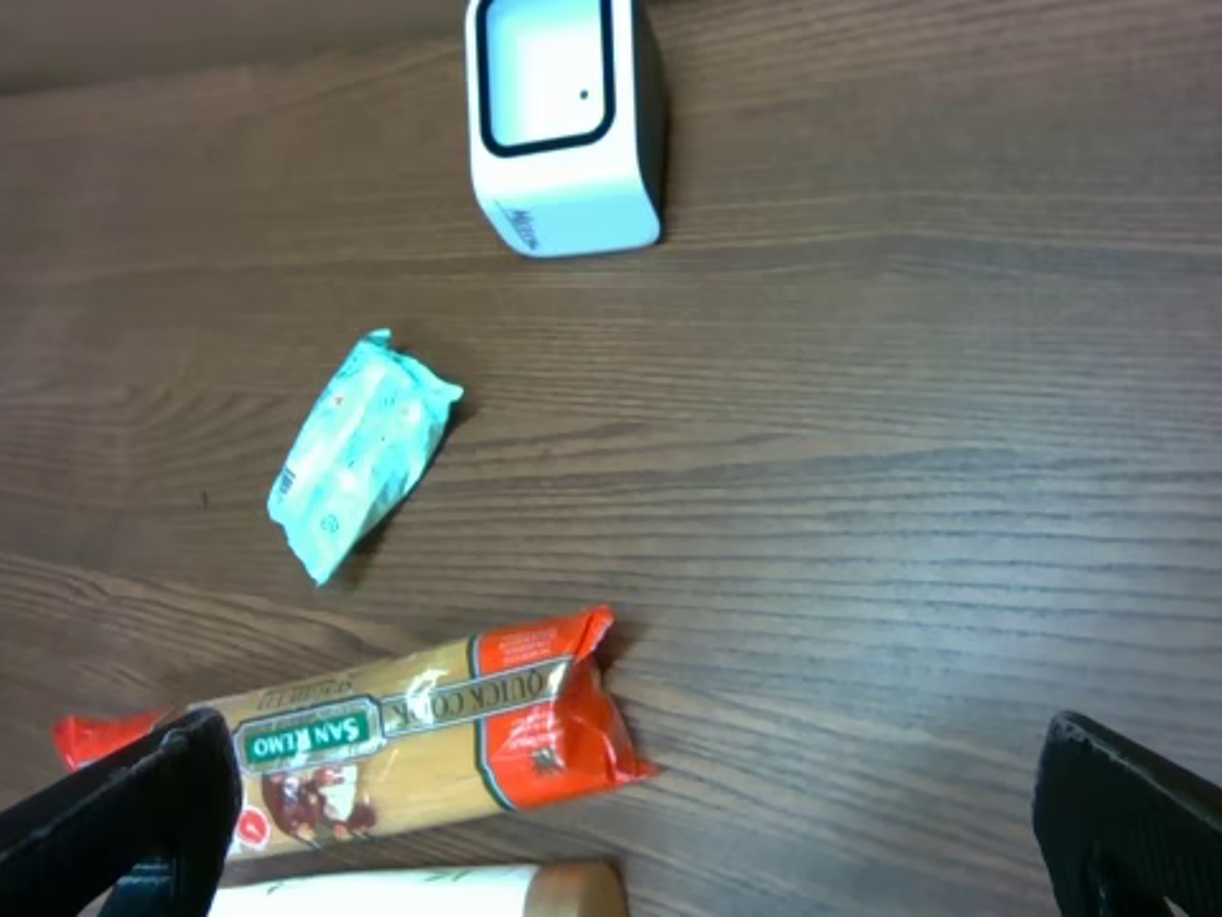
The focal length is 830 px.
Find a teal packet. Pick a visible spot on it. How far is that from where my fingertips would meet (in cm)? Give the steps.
Where the fingertips would meet: pixel (630, 758), depth ≈ 9.5 cm
Teal packet: pixel (370, 434), depth ≈ 43.9 cm
Ahead = object depth - fingertip depth = 43.9 - 9.5 = 34.4 cm
Right of the fingertips ≈ -13.9 cm
Down from the fingertips ≈ -4.6 cm
Distance = √(ahead² + right² + down²) = √(34.4² + (-13.9)² + (-4.6)²) = 37.4 cm
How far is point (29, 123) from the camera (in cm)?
69.3
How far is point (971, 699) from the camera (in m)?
0.327
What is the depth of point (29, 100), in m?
0.703
